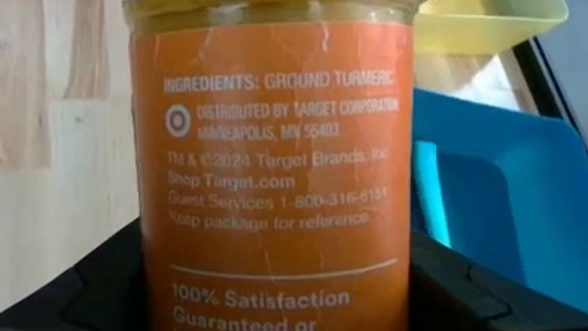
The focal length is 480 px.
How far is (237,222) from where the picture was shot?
64 millimetres

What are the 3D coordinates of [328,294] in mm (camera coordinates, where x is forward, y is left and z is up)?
(66, -4, -17)

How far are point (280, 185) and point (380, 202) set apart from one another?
0.01m

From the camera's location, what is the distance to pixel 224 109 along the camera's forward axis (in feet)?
0.20

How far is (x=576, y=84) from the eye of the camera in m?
2.04

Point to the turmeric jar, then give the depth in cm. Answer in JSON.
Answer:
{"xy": [265, 106], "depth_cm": 6.2}

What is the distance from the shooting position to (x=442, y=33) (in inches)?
17.34

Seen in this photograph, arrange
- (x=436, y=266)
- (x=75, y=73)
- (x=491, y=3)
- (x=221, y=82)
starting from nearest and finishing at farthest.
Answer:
(x=221, y=82) → (x=436, y=266) → (x=75, y=73) → (x=491, y=3)

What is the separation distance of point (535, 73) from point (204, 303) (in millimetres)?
518

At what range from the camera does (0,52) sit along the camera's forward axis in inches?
11.95

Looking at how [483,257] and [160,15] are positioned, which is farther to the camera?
[483,257]

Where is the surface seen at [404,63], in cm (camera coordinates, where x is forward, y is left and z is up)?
(7.1, -1.5, 1.4)

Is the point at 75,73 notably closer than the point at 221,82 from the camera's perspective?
No

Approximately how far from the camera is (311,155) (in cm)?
6.3

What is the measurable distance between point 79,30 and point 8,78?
0.06 meters

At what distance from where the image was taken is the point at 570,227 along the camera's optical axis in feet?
1.32

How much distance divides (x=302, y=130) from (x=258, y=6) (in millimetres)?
16

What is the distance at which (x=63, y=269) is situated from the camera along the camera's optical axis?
0.28 metres
